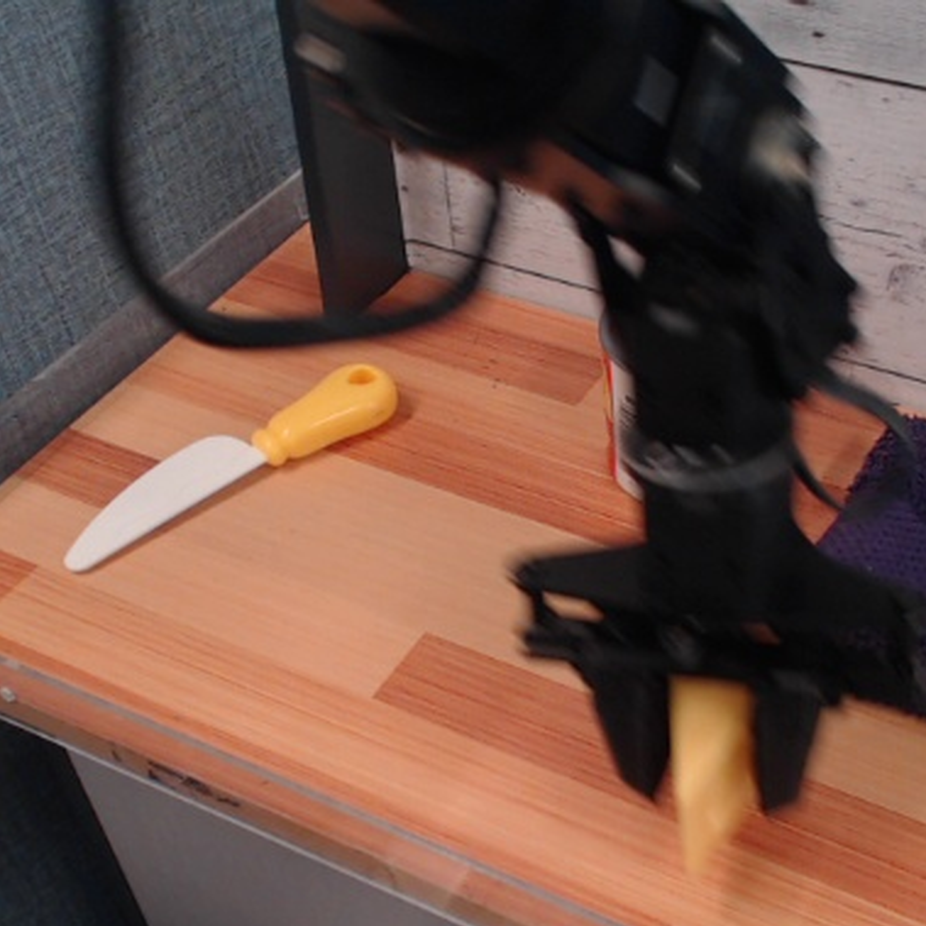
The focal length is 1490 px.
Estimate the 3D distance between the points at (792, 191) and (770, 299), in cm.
2.1
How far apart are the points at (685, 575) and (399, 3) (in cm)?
17.8
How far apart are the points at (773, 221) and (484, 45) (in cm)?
9.4
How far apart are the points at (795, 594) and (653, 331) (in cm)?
7.9
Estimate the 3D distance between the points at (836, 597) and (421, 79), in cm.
17.5
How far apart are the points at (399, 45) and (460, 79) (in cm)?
1.1
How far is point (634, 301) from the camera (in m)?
0.31
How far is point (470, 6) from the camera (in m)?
0.20
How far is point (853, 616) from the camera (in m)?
0.35
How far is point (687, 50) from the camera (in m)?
0.26
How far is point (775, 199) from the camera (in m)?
0.28
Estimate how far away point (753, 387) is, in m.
0.32
